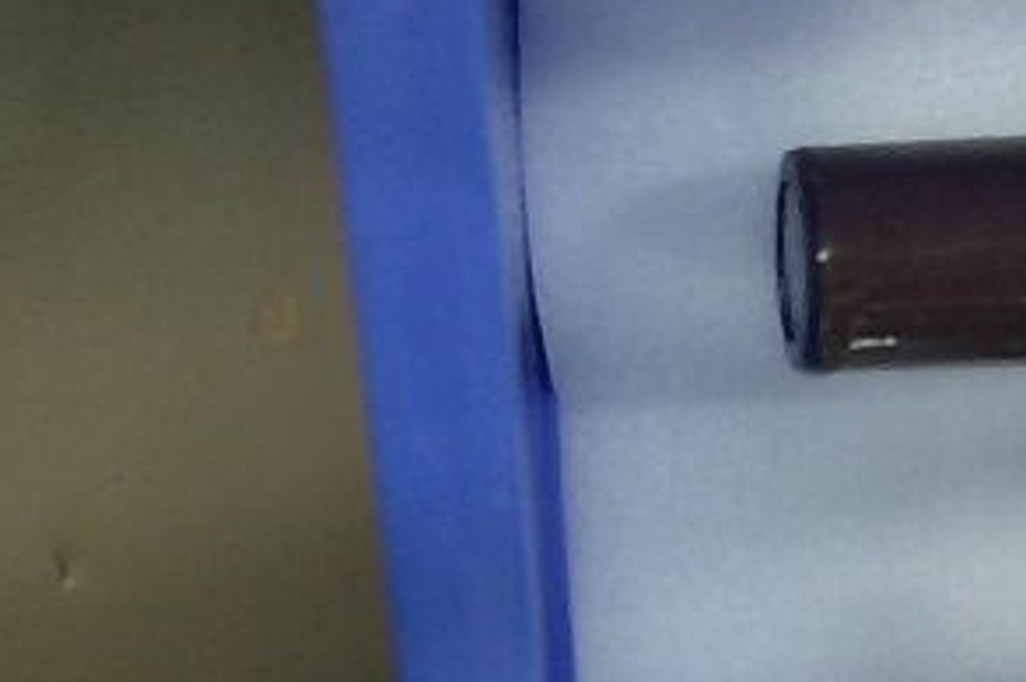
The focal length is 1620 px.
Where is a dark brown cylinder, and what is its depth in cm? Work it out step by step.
Location: (1006, 250)
Edges: (1003, 139), (1013, 363)
Size in the image = sqrt((1013 - 1003)**2 + (363 - 139)**2) = 224 px
True size ~ 2.8 cm
Distance = focal length * true size / size in the image = 1620 * 2.8 / 224 = 20.2 cm
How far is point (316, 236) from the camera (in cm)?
25.7
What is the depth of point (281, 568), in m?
0.270
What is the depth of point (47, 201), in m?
0.260
